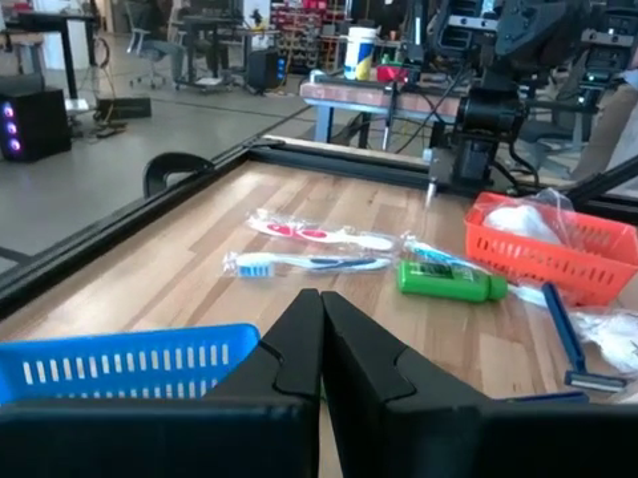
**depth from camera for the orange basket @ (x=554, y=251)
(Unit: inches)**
17 in

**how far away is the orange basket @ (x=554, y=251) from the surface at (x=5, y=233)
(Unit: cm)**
256 cm

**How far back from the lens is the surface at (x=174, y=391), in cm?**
26 cm

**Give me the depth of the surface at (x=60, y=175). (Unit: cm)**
292 cm

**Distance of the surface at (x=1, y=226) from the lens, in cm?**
221 cm

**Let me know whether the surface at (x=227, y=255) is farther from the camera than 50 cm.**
no

